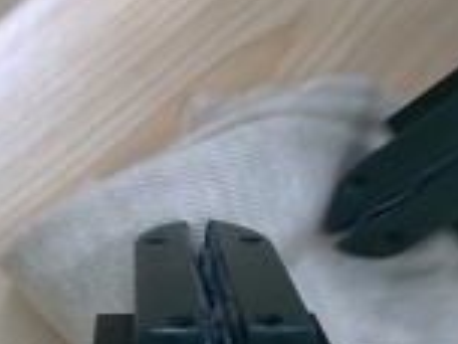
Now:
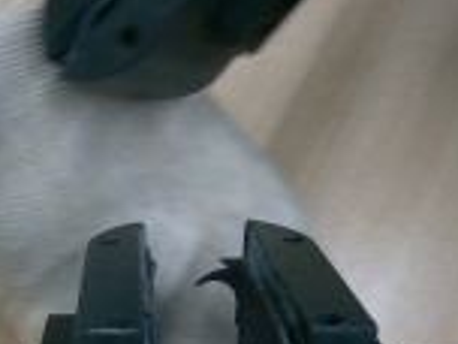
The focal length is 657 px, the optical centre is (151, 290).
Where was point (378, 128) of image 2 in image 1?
out of view
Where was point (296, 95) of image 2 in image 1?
out of view
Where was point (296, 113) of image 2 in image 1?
out of view
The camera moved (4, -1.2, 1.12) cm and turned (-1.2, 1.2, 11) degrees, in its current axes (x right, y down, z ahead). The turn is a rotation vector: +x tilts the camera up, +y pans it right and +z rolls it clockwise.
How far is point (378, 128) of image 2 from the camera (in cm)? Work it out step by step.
In image 1: out of view, so can't triangulate
Estimated depth: about 16.2 cm
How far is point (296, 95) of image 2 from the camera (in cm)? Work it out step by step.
In image 1: out of view, so can't triangulate
Estimated depth: about 15.9 cm
